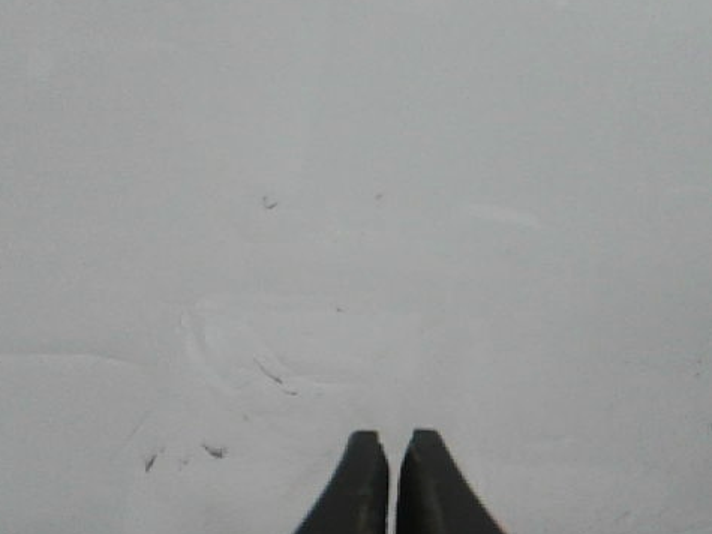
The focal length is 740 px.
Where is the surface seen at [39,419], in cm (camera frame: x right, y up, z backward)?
(-8.7, -4.2, -21.1)

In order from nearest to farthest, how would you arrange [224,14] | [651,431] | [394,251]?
[224,14] < [394,251] < [651,431]

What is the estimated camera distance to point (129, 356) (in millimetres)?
213

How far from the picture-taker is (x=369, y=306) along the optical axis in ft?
0.746

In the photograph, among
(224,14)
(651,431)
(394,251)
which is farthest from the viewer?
(651,431)

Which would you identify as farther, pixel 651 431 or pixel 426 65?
pixel 651 431

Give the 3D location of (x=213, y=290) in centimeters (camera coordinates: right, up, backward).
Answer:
(-4.1, -0.7, -21.6)

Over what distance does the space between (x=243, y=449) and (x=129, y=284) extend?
0.059m

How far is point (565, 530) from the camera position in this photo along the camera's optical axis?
0.850ft

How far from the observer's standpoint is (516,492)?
0.819 feet

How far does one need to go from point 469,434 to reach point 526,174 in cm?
8.6

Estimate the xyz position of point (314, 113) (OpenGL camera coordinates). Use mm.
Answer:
(-12, 44, -215)

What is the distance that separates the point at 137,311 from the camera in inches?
8.34

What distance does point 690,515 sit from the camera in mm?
273

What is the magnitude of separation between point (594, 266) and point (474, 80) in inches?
2.88

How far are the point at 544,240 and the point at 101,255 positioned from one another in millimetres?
133

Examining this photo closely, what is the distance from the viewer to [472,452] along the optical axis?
0.242 meters

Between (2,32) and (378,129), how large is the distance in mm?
101

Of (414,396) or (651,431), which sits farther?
(651,431)

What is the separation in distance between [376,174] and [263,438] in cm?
8.6

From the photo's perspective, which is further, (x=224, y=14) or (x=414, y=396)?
(x=414, y=396)

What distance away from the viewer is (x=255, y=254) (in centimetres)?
21.7

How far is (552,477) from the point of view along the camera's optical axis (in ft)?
0.827
